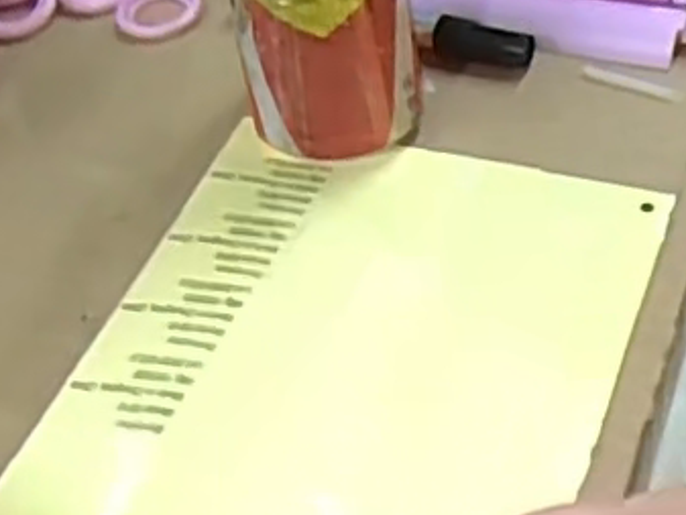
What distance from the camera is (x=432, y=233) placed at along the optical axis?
0.420 metres

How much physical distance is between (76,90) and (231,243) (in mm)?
127

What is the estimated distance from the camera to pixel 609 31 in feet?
1.564

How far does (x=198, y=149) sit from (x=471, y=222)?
4.58 inches

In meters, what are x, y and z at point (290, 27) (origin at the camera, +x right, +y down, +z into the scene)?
(-0.018, -0.078, 0.408)

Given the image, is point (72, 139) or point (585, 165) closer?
point (585, 165)

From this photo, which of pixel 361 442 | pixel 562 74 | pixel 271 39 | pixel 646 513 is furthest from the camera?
pixel 562 74

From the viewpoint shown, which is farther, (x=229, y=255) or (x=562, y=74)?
(x=562, y=74)

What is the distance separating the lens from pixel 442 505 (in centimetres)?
34.8

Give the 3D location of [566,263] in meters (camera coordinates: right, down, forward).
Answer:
(0.077, 0.002, 0.405)

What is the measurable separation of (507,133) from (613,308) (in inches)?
3.84

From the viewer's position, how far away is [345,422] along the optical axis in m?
0.369

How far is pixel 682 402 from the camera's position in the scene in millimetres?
373

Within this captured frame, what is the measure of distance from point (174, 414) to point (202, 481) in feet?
0.084

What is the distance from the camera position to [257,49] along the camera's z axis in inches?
16.47

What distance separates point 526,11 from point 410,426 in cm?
20.2

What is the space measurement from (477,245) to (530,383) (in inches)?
2.51

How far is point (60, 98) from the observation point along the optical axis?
503 millimetres

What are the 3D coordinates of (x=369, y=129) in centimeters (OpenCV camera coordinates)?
(1.0, -4.7, 44.1)

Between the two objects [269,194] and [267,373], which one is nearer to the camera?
[267,373]

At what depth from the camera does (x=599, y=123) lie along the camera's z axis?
45.5 cm

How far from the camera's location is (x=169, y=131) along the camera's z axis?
1.569ft

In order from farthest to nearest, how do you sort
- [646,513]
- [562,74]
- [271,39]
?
[562,74] → [271,39] → [646,513]
